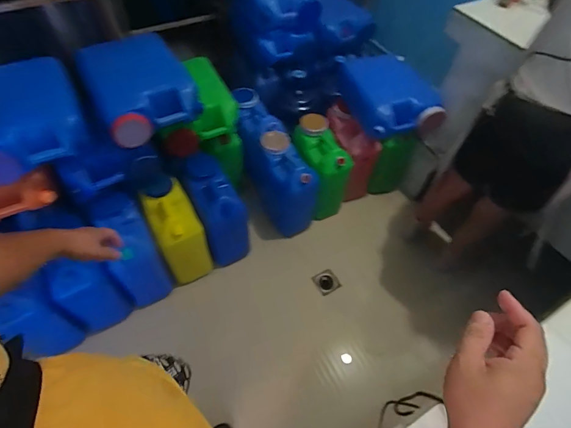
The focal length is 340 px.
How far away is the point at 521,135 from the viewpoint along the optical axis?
0.997 meters

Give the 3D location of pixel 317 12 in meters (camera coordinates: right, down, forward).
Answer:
(0.145, -0.913, 1.561)

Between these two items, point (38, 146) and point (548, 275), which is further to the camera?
point (548, 275)

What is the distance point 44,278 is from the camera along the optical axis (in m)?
1.031

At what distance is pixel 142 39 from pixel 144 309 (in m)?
1.095

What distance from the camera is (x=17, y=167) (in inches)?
39.95

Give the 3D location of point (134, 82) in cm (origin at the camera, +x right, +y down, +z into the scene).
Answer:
(-50.7, -44.2, 115.8)

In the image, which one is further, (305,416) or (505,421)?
(305,416)

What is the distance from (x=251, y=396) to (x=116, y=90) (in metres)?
1.263

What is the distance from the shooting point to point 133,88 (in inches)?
45.39

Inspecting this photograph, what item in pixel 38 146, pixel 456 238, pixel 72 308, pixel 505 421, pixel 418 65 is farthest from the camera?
pixel 418 65

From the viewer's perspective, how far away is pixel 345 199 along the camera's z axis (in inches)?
74.31

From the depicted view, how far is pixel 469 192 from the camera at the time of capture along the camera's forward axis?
4.084 ft

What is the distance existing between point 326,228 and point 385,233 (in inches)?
11.01

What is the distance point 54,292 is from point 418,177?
1550 mm

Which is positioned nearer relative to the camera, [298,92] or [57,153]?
[57,153]

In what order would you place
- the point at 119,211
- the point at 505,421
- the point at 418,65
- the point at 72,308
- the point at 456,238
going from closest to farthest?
the point at 505,421, the point at 72,308, the point at 119,211, the point at 456,238, the point at 418,65

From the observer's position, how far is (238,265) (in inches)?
63.43

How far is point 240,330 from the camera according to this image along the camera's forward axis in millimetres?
1550

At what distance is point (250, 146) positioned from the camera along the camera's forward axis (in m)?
1.527

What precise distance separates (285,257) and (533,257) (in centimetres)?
95.8

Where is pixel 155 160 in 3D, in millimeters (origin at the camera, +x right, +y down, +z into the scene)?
(-463, -191, 1232)

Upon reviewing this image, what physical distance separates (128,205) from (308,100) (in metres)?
0.993
